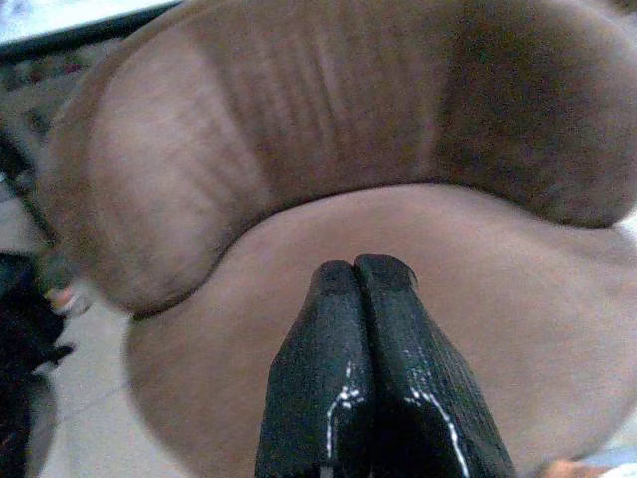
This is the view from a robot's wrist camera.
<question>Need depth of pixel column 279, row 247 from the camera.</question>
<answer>Approx. 0.674 meters.</answer>
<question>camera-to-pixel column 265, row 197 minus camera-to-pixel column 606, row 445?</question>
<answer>Approx. 0.328 meters.</answer>
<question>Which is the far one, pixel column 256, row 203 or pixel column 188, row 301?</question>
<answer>Pixel column 256, row 203.</answer>
